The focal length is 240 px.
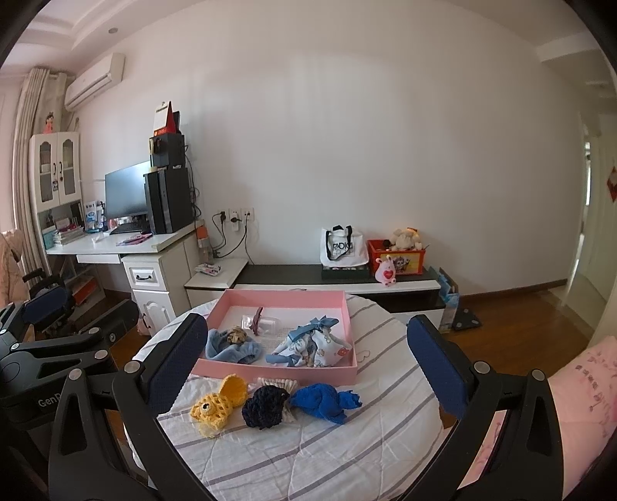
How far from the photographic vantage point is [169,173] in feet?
3.943

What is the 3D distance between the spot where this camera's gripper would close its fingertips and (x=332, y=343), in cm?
25.6

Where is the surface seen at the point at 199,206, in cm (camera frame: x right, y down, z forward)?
(-74.7, -29.7, 153.9)

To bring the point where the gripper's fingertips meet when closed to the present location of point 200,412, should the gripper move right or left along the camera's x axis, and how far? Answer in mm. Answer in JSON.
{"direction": "left", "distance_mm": 151}

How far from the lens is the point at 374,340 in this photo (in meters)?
0.440

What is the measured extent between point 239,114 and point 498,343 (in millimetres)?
2369

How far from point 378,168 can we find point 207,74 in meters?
1.354

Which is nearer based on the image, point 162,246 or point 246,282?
point 162,246

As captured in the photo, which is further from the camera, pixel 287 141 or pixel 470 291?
pixel 470 291

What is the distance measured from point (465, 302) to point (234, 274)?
6.003 feet

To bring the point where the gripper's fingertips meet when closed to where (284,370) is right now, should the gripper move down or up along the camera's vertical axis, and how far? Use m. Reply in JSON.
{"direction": "down", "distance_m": 0.149}

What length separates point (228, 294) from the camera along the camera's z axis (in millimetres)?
564

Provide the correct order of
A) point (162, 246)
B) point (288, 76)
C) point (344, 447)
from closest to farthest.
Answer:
point (344, 447)
point (162, 246)
point (288, 76)

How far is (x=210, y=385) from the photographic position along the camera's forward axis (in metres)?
0.329

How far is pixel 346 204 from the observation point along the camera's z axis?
148.3 cm

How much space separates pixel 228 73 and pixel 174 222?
106.8 centimetres

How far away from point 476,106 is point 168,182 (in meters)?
2.142

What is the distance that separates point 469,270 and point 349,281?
1081mm

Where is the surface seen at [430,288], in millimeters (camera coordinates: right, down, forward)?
(731, 234, 1254)

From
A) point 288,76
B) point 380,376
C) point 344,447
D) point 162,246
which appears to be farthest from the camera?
point 288,76

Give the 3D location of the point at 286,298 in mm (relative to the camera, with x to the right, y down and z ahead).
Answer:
(-47, 116, 558)

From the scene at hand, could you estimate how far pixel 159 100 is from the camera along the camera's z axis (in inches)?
50.83

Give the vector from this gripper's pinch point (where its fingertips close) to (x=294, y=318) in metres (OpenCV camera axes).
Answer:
(-0.027, 0.120, 0.394)

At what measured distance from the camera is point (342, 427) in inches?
10.26

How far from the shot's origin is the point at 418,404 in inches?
11.01

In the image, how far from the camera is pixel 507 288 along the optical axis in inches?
63.48

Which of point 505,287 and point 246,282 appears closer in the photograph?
point 246,282
